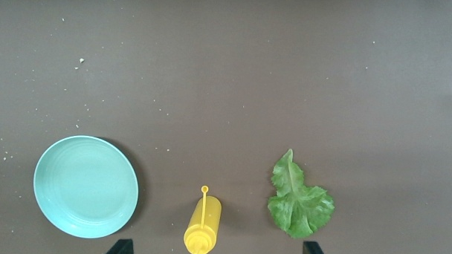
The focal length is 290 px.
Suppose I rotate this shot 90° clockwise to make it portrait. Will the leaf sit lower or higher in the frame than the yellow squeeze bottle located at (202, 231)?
lower

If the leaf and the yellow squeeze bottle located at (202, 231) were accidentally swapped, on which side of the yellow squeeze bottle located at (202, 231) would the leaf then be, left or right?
left

